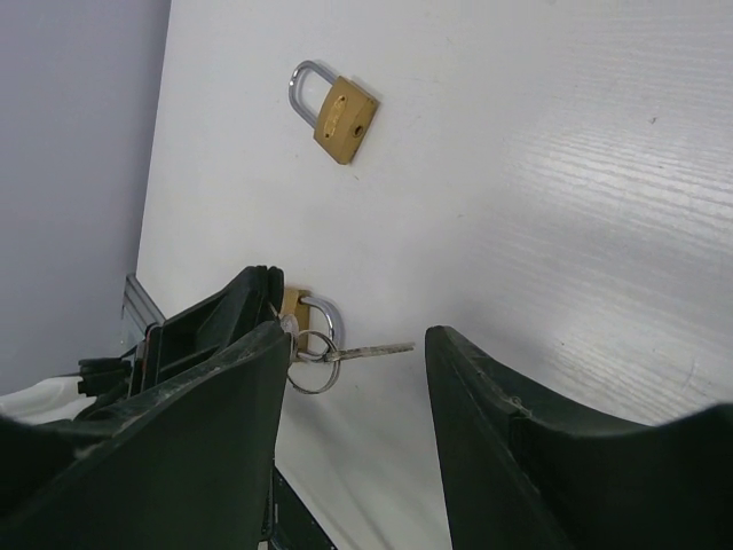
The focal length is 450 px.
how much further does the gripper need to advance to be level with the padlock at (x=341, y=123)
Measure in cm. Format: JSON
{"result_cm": 23.4}
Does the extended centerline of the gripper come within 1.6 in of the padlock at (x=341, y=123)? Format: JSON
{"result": false}
